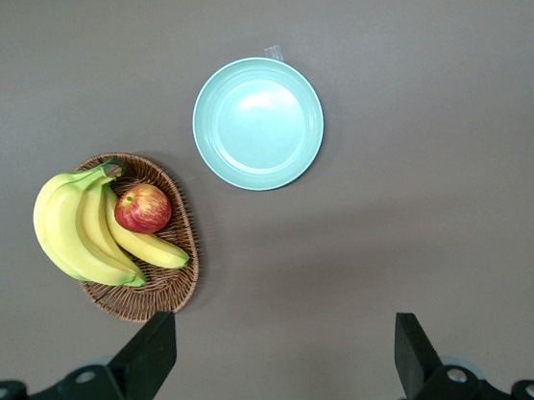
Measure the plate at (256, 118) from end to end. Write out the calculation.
Physical span ≈ 19.7 cm
Edge pixels: (258, 58), (258, 189)
Apparent span = 189 - 58 = 131 px
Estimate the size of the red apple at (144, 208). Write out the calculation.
Physical span ≈ 7.1 cm
Edge pixels: (126, 227), (162, 191)
Apparent span = sqrt((162 - 126)^2 + (227 - 191)^2) = 51 px
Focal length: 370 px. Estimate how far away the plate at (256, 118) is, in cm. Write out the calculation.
Depth = focal length * physical span / apparent span = 370 * 19.7 / 131 = 55.6 cm
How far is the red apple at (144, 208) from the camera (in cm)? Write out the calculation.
Depth = focal length * physical span / apparent span = 370 * 7.1 / 51 = 51.5 cm
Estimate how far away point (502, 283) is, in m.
0.598
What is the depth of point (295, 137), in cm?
57.6
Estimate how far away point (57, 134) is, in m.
0.599
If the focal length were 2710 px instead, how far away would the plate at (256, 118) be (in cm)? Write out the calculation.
Depth = focal length * physical span / apparent span = 2710 * 19.7 / 131 = 407.5 cm
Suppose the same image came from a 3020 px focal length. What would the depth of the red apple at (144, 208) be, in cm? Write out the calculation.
Depth = focal length * physical span / apparent span = 3020 * 7.1 / 51 = 420.4 cm
